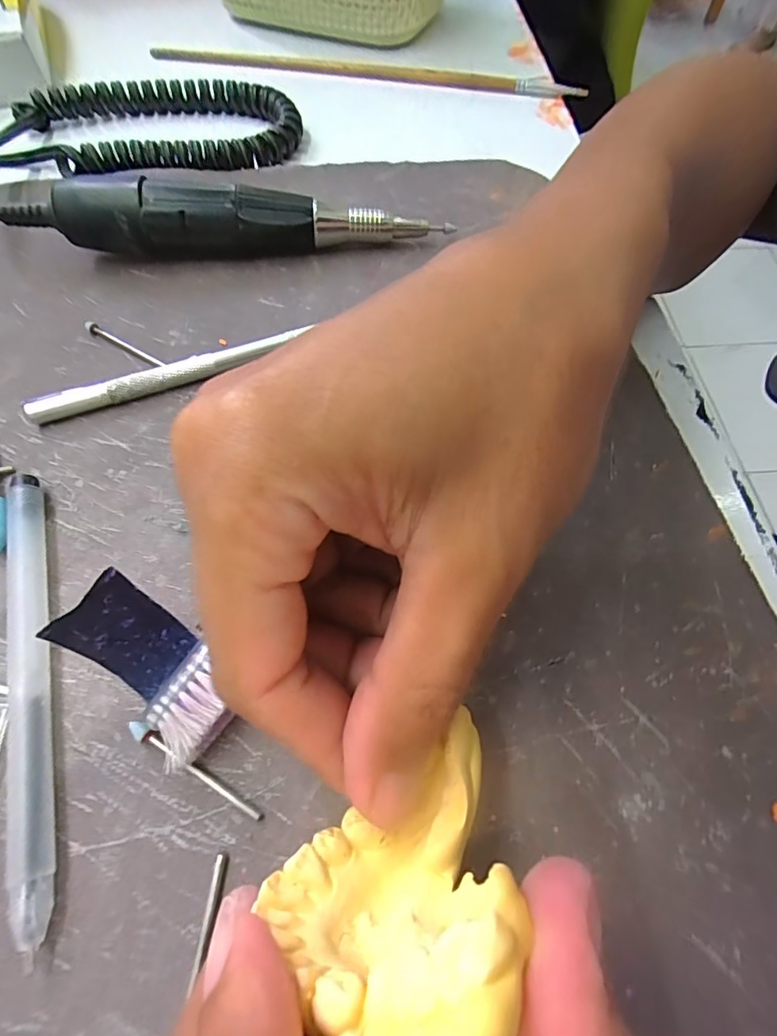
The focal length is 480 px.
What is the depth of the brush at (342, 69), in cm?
29.5
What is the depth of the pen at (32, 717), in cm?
13.2
